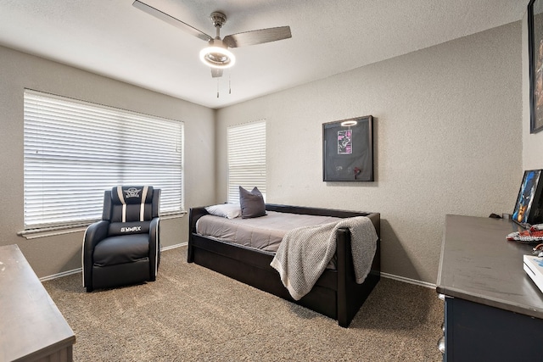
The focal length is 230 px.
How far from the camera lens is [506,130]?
85.6 inches

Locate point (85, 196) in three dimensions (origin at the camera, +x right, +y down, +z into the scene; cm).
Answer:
(-258, 21, 317)

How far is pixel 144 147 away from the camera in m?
3.78

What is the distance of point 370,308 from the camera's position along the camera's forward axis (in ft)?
7.04

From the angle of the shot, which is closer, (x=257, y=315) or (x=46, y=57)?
(x=257, y=315)

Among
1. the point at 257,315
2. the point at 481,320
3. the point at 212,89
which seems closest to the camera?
the point at 481,320

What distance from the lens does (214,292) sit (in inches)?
97.7

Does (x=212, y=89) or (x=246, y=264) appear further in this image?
(x=212, y=89)

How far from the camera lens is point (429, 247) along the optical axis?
2.54 meters

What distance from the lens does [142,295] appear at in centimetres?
240

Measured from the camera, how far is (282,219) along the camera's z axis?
121 inches

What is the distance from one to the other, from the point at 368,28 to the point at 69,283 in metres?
4.29

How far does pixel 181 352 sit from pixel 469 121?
330 cm

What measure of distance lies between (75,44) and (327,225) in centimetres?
331

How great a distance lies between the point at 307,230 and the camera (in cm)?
218

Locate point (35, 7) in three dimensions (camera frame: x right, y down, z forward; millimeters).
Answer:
(-2030, -1494, 1966)

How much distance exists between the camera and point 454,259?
0.97 meters

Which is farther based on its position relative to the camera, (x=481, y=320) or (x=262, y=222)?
(x=262, y=222)

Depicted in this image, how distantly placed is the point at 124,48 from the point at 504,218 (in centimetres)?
414

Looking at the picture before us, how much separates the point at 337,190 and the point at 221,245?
175cm

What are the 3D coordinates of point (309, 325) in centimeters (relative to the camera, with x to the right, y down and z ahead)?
(31, 120, 190)

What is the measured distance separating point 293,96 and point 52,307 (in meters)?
3.54

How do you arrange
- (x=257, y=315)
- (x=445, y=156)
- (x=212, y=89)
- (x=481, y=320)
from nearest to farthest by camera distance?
(x=481, y=320), (x=257, y=315), (x=445, y=156), (x=212, y=89)
